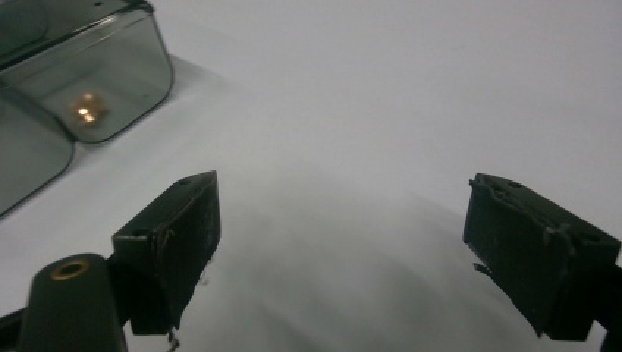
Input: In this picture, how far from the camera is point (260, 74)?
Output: Approximately 7.7 in.
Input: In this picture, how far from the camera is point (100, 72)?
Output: Approximately 5.5 in.
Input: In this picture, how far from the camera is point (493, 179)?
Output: Approximately 3.3 in.
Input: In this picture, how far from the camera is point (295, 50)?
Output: Approximately 8.3 in.
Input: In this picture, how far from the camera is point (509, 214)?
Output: Approximately 3.0 in.
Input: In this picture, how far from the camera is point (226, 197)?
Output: Approximately 5.5 in.
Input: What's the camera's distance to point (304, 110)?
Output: Approximately 6.9 in.
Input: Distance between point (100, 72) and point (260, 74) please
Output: Approximately 3.3 in.
